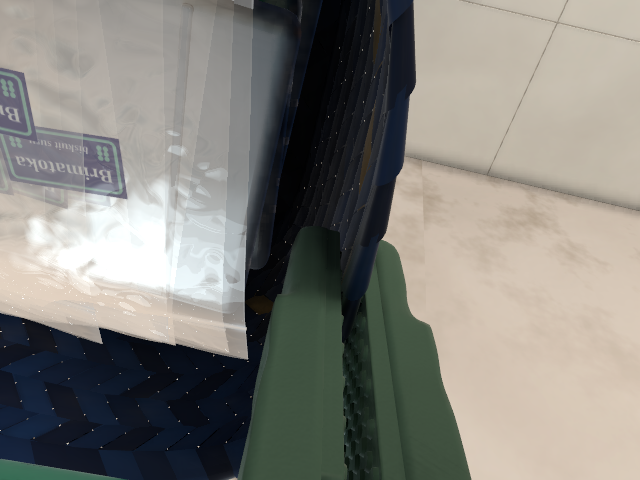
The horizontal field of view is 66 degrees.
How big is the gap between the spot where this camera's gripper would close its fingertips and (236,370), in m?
0.094

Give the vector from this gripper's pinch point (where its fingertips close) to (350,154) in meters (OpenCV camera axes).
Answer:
(0.004, -0.025, 0.007)

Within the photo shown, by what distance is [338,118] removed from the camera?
0.582ft

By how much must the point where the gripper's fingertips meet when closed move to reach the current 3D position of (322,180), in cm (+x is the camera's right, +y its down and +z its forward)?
(-0.5, -2.2, 4.8)

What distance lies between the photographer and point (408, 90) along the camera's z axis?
7.5cm

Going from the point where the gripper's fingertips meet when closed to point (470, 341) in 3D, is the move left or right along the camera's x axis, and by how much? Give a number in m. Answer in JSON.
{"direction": "right", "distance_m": 0.217}

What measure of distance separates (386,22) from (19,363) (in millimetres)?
200

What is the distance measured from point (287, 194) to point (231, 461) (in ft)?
0.397

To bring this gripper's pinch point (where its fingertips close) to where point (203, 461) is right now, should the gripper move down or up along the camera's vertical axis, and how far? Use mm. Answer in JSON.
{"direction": "down", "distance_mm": 82}

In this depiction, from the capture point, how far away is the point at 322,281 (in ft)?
0.336

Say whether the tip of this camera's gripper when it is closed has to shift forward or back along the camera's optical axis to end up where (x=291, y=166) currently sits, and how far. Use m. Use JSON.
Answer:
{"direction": "forward", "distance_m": 0.083}

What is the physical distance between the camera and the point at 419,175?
108.3cm

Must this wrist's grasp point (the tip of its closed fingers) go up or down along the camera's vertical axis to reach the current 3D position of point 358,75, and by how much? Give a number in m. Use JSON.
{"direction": "up", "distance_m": 0.050}

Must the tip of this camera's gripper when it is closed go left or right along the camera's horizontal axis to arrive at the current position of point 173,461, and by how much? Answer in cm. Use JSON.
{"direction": "left", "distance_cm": 6.0}

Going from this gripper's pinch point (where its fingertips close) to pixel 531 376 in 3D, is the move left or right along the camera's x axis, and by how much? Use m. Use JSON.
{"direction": "right", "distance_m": 0.295}

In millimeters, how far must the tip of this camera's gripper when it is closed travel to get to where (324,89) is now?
83

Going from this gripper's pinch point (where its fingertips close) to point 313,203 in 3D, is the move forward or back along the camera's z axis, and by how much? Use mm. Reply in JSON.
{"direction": "forward", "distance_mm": 59}

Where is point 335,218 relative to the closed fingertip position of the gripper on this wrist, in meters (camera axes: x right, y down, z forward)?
(-0.001, -0.006, 0.014)

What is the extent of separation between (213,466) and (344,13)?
169mm

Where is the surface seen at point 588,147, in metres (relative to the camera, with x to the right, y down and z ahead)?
(0.579, -0.199, 1.063)
